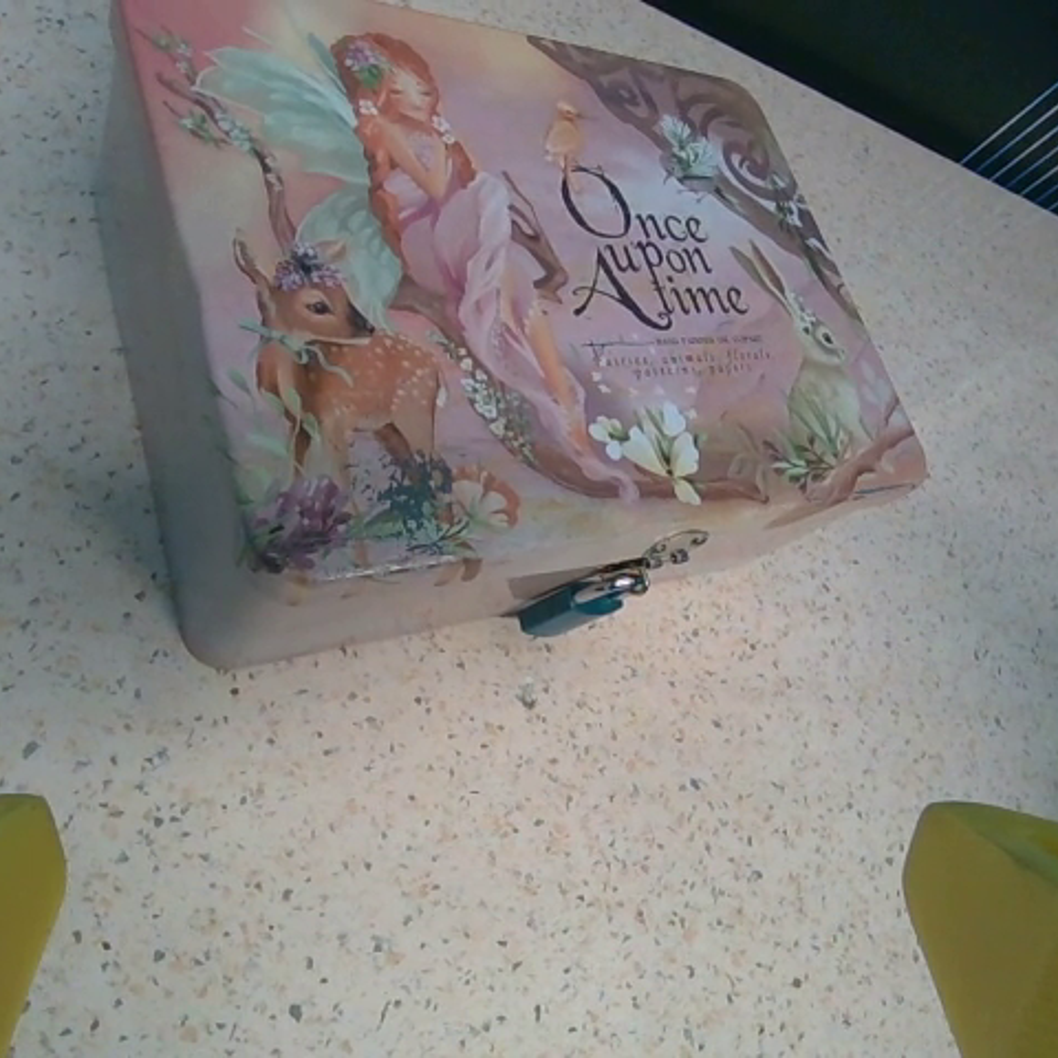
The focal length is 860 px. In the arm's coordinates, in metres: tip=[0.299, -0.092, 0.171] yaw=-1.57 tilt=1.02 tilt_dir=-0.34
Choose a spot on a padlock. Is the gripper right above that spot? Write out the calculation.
Padlock: pixel (574, 602)
Going straight down, the gripper lands at: (191, 903)
Offset right in the image ~ 0.096 m
Offset up in the image ~ 0.087 m
Image right, in the arm's axes = (cos(yaw), sin(yaw)) = (cos(-1.57), sin(-1.57)) = (0.001, -1.000)
Image up, in the arm's axes = (-sin(yaw), cos(yaw)) = (1.000, 0.001)
Move = offset right * image right + offset up * image up = 0.096 * (0.001, -1.000) + 0.087 * (1.000, 0.001) = (0.087, -0.096) m
Goal = tip + move = (0.299, -0.092) + (0.087, -0.096) = (0.386, -0.188) m
Length of the move = sqrt(0.087**2 + (-0.096)**2) = 0.130 m
Lined up (within 0.02 m)? 0.130 >= 0.02, so no
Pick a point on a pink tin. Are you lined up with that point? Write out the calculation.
Pink tin: pixel (492, 289)
Going straight down, the gripper lands at: (191, 903)
Offset right in the image ~ 0.041 m
Offset up in the image ~ 0.151 m
Image right, in the arm's axes = (cos(yaw), sin(yaw)) = (cos(-1.57), sin(-1.57)) = (0.001, -1.000)
Image up, in the arm's axes = (-sin(yaw), cos(yaw)) = (1.000, 0.001)
Move = offset right * image right + offset up * image up = 0.041 * (0.001, -1.000) + 0.151 * (1.000, 0.001) = (0.151, -0.041) m
Goal = tip + move = (0.299, -0.092) + (0.151, -0.041) = (0.450, -0.133) m
Length of the move = sqrt(0.151**2 + (-0.041)**2) = 0.156 m
Lined up (within 0.02 m)? 0.156 >= 0.02, so no
